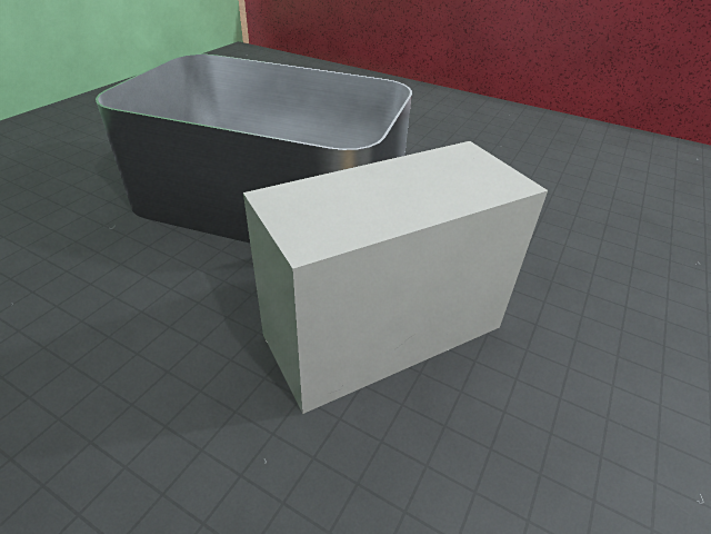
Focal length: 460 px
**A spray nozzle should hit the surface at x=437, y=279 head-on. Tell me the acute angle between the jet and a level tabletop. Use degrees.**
0

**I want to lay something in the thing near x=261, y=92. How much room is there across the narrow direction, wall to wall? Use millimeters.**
138

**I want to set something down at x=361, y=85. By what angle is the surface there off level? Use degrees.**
90

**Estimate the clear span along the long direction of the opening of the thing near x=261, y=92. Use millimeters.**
220

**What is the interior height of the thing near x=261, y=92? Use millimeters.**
93

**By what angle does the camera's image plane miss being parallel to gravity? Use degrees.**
40

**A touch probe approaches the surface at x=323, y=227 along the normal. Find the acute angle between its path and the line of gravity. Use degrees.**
0

